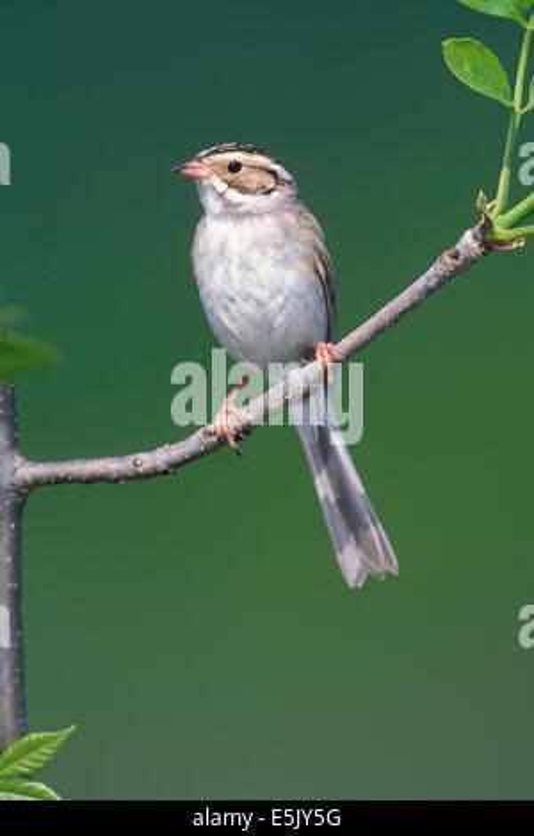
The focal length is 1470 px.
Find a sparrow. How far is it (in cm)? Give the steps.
Location: (280, 317)
Opposite edges: (219, 146), (369, 573)
Size in pixels = √((369 - 219)² + (573 - 146)²) = 453 px
Actual size ≈ 13.0 cm
Distance from the camera = focal length · actual size / size in pixels = 1470 · 13.0 / 453 = 42.2 cm
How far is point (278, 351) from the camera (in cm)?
43.2
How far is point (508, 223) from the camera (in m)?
0.245
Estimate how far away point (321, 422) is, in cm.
47.3
